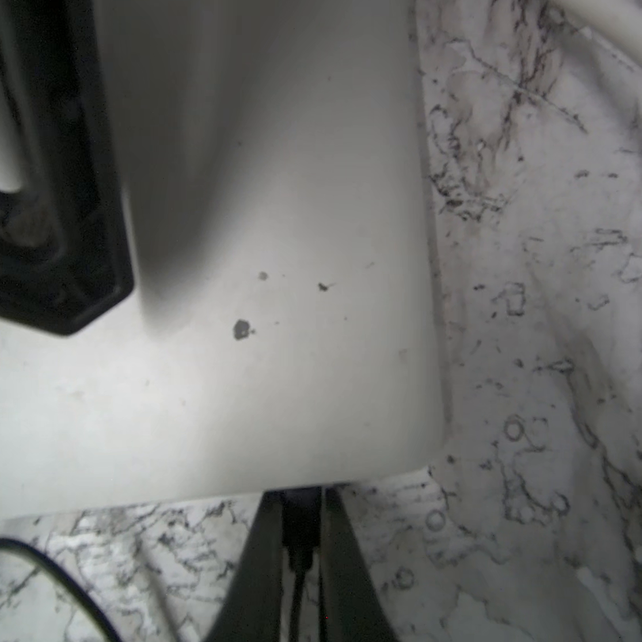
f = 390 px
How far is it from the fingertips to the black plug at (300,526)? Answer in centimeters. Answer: 0.5
